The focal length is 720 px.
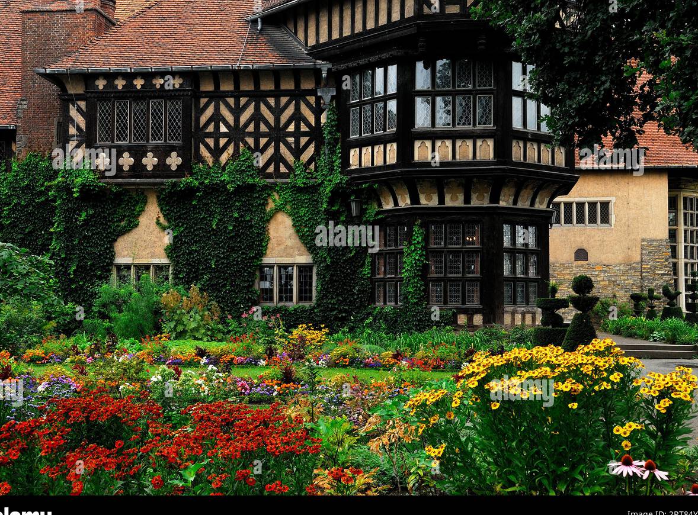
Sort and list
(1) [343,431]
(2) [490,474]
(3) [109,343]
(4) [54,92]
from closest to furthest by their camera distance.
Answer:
(2) [490,474]
(1) [343,431]
(3) [109,343]
(4) [54,92]

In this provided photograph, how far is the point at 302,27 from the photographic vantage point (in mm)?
19497

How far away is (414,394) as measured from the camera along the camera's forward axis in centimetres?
697

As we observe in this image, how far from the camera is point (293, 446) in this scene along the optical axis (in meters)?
4.94

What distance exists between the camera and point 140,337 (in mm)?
16986

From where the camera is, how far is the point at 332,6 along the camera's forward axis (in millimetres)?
18329

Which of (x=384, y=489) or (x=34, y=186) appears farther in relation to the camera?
(x=34, y=186)

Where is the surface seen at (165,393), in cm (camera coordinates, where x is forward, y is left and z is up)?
(854, 218, -162)

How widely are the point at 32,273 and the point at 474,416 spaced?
4.31 metres

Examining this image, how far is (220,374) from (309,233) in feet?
28.1

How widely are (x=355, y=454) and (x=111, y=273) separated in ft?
47.0

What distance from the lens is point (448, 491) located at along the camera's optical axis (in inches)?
215

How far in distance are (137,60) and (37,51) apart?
3.73 metres

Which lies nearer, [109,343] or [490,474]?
[490,474]

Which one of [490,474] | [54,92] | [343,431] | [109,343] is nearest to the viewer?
[490,474]

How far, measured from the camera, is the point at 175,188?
1888 cm

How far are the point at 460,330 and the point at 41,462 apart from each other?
12209mm

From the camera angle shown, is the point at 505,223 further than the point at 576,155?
No

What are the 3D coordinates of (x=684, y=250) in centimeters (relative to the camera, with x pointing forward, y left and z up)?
(2704, -1257, 25)

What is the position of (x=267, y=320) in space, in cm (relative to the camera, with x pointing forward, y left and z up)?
(1856, 210, -163)

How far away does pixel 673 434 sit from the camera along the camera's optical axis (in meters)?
4.78

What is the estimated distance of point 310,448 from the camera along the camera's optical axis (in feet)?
17.2

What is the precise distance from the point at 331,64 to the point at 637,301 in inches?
511
